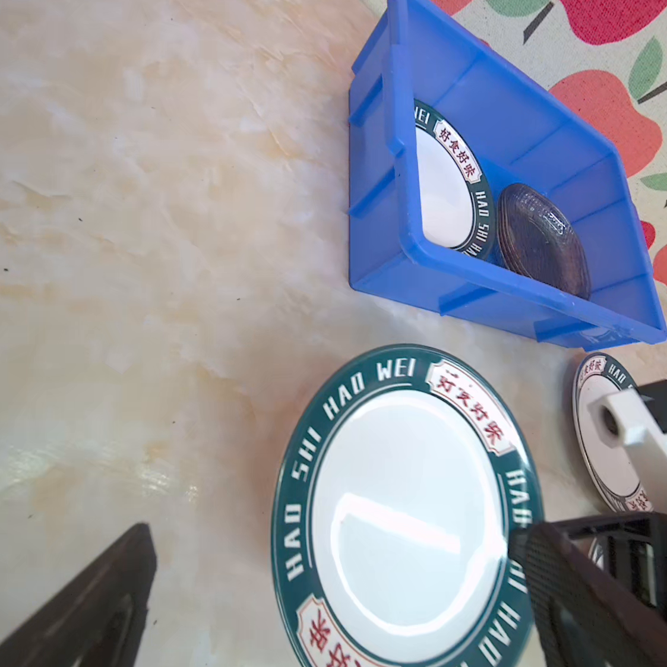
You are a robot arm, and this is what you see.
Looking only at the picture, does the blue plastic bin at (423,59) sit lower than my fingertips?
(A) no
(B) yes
A
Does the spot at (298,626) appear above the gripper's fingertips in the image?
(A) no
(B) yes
A
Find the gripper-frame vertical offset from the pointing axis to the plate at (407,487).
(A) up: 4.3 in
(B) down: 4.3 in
B
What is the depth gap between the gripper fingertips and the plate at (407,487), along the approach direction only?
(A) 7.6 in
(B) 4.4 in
B
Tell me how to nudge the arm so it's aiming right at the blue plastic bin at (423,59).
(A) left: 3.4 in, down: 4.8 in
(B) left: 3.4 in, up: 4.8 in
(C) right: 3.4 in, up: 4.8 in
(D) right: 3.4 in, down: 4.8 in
C
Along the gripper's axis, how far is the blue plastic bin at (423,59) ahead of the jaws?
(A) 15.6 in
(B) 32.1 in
A
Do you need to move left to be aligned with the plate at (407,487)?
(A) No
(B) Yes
A
